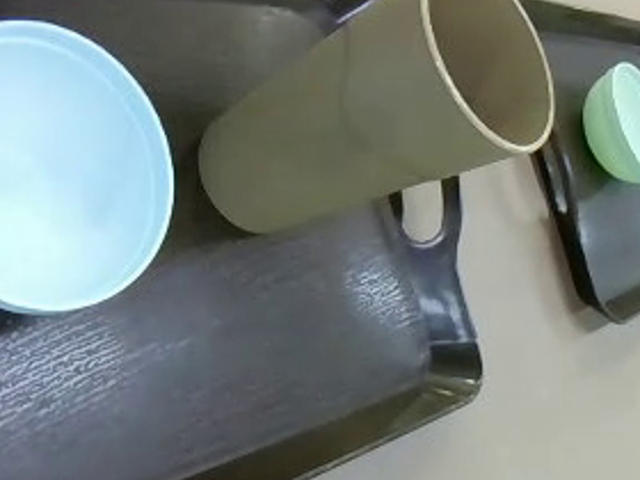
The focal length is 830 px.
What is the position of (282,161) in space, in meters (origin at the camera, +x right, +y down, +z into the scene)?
(-0.018, -0.037, 0.385)

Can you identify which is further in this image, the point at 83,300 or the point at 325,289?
the point at 325,289

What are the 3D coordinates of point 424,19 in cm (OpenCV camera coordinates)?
(3.9, -8.5, 31.0)

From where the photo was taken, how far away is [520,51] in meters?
0.367

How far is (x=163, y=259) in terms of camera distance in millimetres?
403

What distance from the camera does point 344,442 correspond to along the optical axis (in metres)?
0.456

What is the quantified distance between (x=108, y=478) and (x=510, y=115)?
24.1cm

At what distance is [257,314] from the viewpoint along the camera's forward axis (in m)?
0.443

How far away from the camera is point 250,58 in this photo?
48.6cm

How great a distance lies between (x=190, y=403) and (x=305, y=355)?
0.293ft

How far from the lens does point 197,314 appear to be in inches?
16.18

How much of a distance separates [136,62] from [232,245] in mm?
109

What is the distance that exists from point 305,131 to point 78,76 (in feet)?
0.339

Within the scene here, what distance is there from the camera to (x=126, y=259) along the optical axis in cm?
34.3

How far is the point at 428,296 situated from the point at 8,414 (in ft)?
1.034

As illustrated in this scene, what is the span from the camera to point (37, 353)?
0.336 metres

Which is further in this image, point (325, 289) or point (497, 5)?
point (325, 289)

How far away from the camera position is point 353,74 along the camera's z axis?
33.9 cm

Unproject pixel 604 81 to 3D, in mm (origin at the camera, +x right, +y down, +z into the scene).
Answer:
(264, -153, 739)
